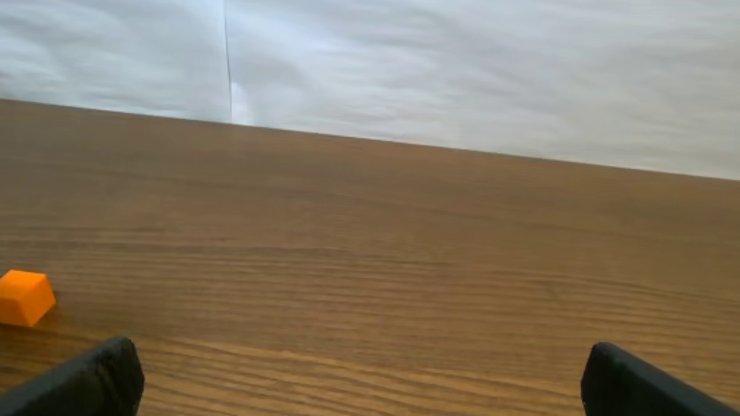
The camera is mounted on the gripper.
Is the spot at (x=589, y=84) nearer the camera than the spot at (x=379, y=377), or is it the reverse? the spot at (x=379, y=377)
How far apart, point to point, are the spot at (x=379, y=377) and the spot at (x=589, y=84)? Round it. 47cm
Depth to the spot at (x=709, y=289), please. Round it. 41cm
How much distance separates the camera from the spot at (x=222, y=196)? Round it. 48cm
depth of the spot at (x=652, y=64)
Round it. 56cm
